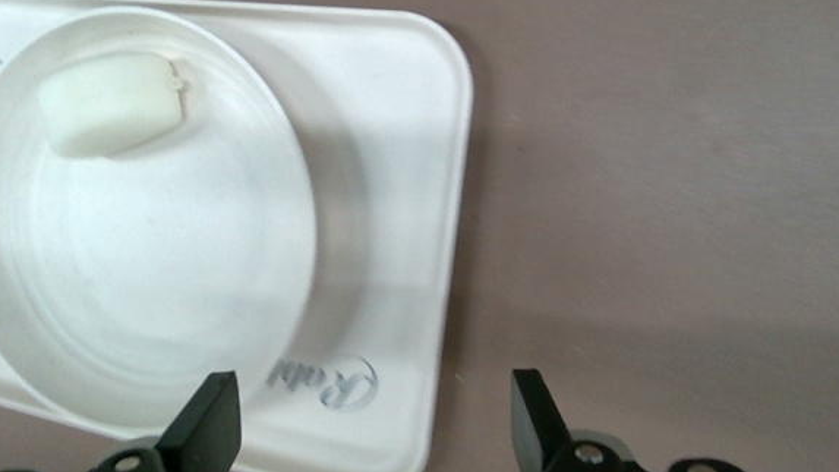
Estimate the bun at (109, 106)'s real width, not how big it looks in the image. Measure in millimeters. Around 44 millimeters.
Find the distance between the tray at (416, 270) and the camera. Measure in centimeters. Around 25.4 centimeters.
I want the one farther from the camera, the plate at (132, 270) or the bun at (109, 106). The plate.
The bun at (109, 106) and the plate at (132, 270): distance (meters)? Around 0.089 meters.
